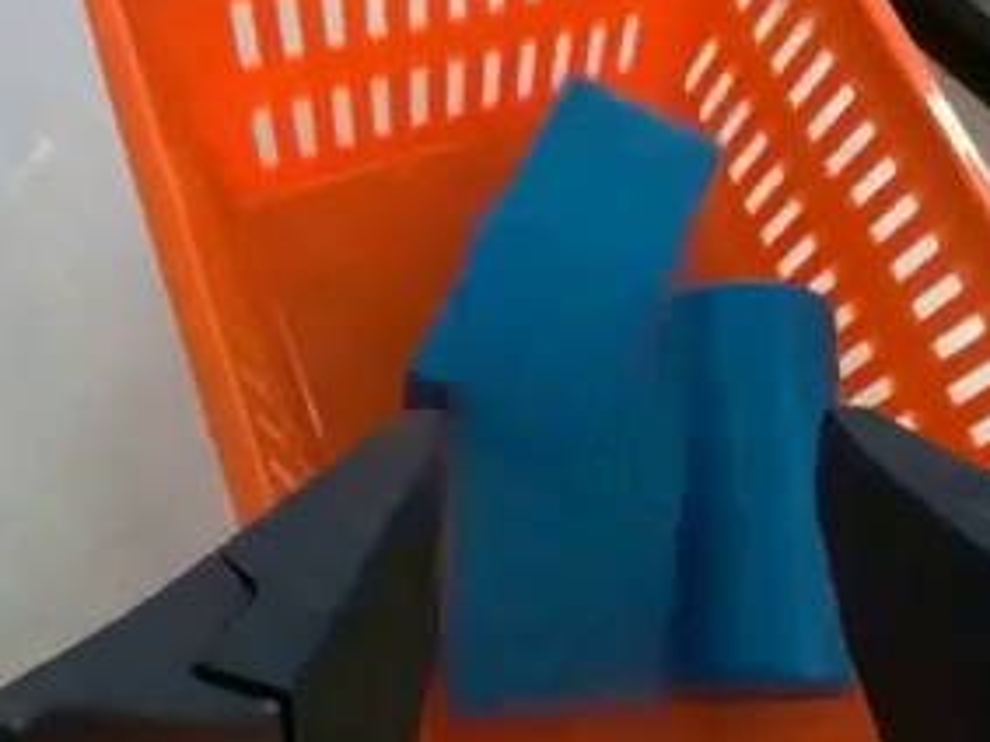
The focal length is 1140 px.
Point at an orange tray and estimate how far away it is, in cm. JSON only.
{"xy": [344, 40], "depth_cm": 18.8}
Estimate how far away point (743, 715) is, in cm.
18.2
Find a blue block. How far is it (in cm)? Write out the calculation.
Pixel: (757, 610)
Edges: (760, 285), (764, 691)
Apparent span = sqrt((764 - 760)^2 + (691 - 285)^2) = 406 px
True span ≈ 6.1 cm
Distance = focal length * true span / apparent span = 1140 * 6.1 / 406 = 17.1 cm
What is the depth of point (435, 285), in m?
0.208
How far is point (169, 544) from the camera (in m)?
0.183
